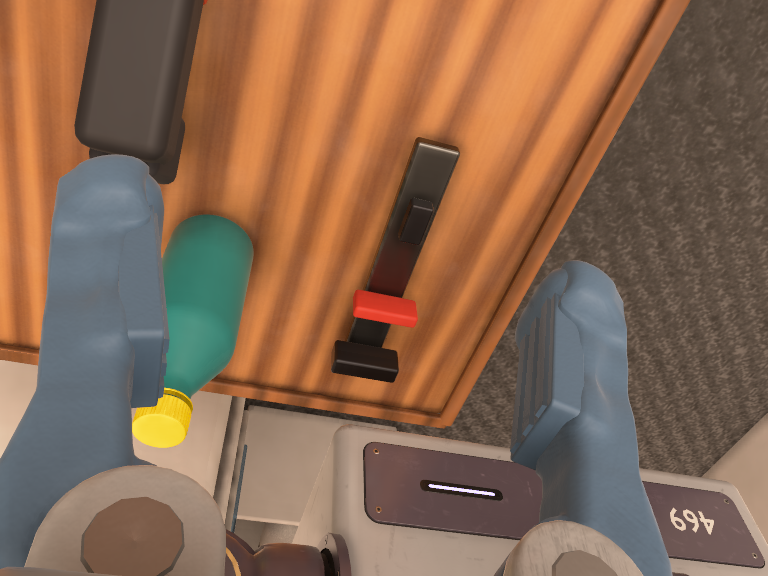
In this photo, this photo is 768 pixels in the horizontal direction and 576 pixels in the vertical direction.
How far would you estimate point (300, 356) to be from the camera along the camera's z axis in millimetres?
605

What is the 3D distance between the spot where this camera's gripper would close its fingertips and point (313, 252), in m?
0.41

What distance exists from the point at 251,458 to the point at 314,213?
1.42 meters

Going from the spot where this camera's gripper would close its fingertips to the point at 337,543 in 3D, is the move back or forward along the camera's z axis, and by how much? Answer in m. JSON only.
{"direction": "forward", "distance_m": 0.190}

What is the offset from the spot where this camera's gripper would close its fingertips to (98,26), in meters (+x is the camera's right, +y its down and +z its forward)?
(-0.147, -0.133, 0.209)

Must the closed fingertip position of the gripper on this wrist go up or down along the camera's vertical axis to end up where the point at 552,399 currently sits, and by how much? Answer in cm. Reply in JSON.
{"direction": "down", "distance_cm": 2.4}

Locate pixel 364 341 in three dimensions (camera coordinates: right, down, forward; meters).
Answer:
(-0.018, 0.050, 0.579)

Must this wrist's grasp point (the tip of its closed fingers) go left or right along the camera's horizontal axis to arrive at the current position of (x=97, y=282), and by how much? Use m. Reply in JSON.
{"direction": "left", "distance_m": 0.035}

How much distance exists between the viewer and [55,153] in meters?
0.46

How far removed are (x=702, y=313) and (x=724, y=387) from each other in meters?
0.36

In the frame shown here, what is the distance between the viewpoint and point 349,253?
0.53m

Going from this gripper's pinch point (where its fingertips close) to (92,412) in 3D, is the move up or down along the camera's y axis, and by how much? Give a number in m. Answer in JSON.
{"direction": "down", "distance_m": 0.021}

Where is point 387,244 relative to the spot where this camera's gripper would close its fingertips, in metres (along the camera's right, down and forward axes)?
(0.008, -0.029, 0.388)

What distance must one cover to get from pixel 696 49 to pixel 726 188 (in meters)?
0.38

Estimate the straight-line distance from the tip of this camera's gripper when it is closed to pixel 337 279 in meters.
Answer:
0.42

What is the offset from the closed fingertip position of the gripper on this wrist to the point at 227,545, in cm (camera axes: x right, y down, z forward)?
(-7.1, 13.2, 18.0)

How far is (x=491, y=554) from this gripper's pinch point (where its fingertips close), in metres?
0.28

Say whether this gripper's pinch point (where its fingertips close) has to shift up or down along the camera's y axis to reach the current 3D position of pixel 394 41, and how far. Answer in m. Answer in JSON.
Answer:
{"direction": "up", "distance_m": 0.160}

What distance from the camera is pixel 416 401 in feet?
2.15

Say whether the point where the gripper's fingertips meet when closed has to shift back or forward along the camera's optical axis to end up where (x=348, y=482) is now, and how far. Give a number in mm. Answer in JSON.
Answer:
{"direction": "forward", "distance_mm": 229}
